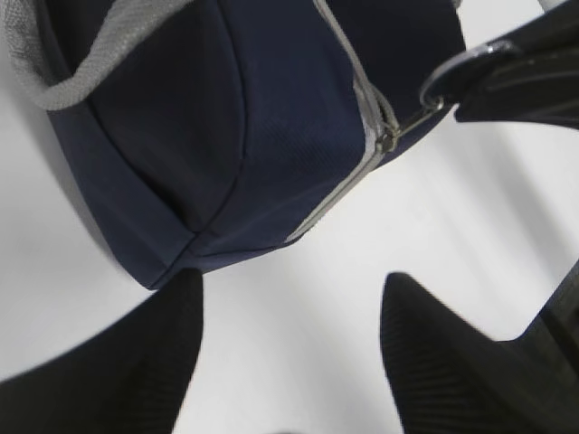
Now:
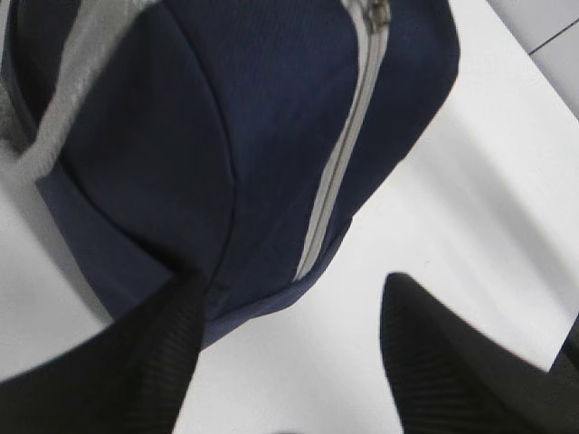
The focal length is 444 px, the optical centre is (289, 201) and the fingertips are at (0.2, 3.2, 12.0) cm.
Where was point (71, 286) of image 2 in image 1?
[73, 209]
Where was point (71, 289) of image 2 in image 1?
[73, 212]
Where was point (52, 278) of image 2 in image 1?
[56, 200]
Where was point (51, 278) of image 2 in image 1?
[55, 200]
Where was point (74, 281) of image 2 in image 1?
[77, 204]
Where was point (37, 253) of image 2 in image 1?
[44, 174]
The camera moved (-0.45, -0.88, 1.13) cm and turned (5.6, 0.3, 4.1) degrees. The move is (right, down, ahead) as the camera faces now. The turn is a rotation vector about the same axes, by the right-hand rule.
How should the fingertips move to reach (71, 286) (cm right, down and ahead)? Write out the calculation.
Same point in image 1: (73, 209)
Lens distortion: small, but the point shifts too little to triangulate reliably
Estimated depth: about 25.2 cm
Right of the camera: about -12.2 cm
Down from the camera: about 4.7 cm
Offset = (right, down, depth) - fingertips = (-12.2, 4.7, 25.2) - (0.2, 3.2, 12.0) = (-12.4, 1.5, 13.2) cm
Would the fingertips close on that exact spot? no
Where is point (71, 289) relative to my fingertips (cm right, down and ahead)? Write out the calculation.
Same point in image 1: (73, 212)
Lens distortion: small
With the camera's turn undone = (73, 212) rotated by (-5.6, -0.3, -4.1) degrees = (71, 271)
Shift in y = 271 - 289 = -18 px
Pixels from centre = 271 - 201 = 70 px
Depth = (focal length * move down - pixels from centre * move ahead) / shift = (444 * (-0.88) - 70 * 1.13) / (-18) = (-390.72 - 79.1) / (-18) = -469.82 / (-18) = 26.1 cm
Right of the camera = (x - centre x) * depth / focal length = (71 - 289) * 26.1 / 444 = -12.8 cm
Down from the camera = (y - centre y) * depth / focal length = (289 - 201) * 26.1 / 444 = 5.2 cm
Offset = (right, down, depth) - fingertips = (-12.8, 5.2, 26.1) - (0.2, 3.2, 12.0) = (-13.0, 2.0, 14.1) cm
Would the fingertips close on that exact spot? no
